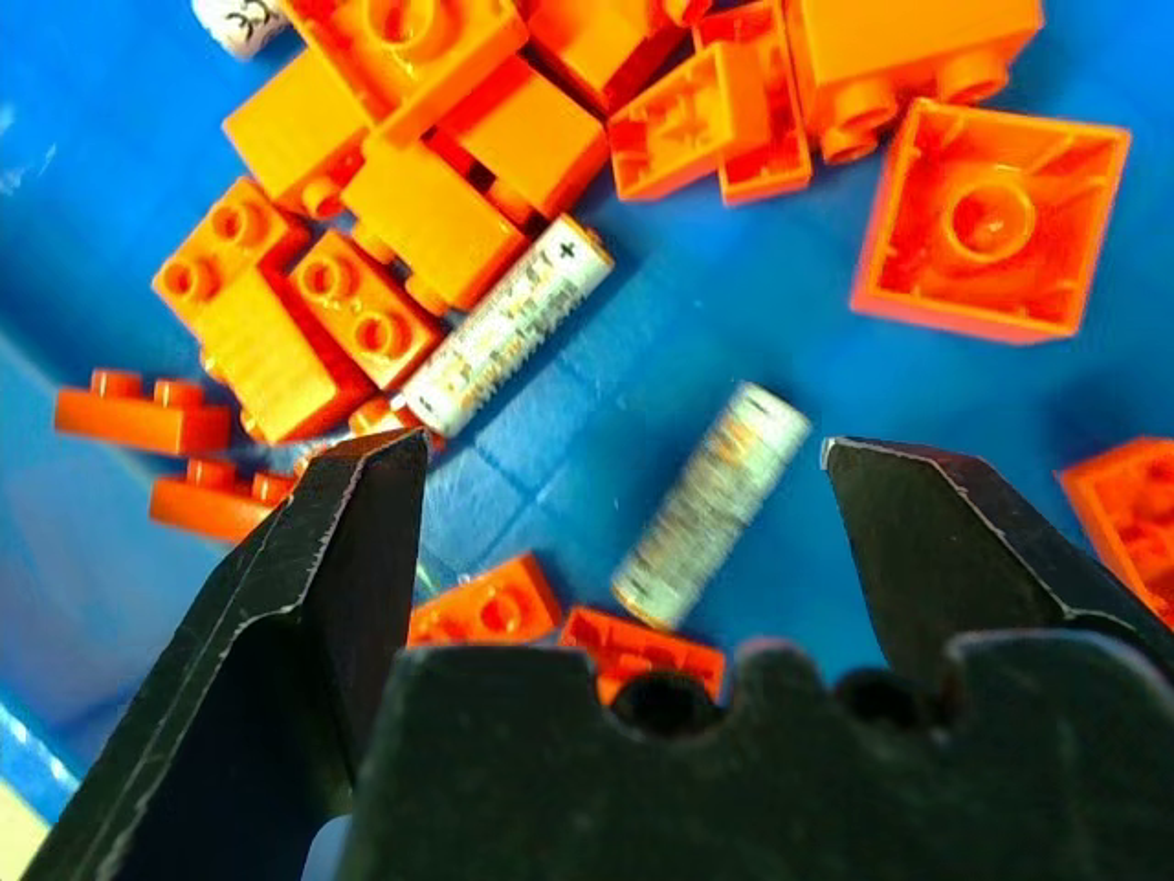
Let's figure out how wide the small silvery-grey cylindrical battery is. Answer in inches.
0.6

How long would the small silvery-grey cylindrical battery be if I held it up to a ruler in inches?
1.9

If I'm looking through this camera, how far away is the small silvery-grey cylindrical battery in inches?
5.2

